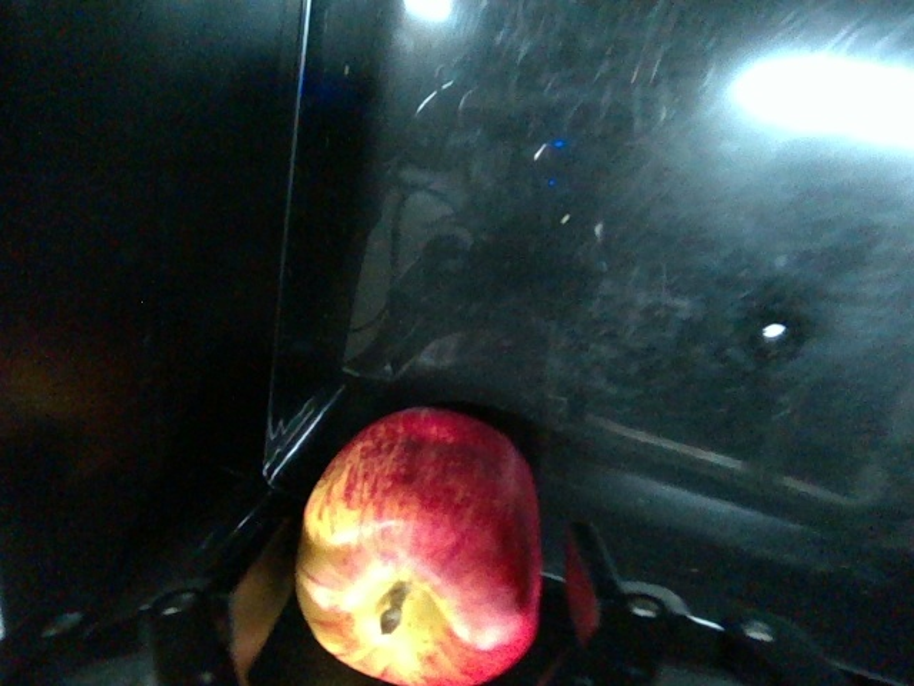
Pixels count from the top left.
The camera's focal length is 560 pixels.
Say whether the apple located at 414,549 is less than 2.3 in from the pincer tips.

yes

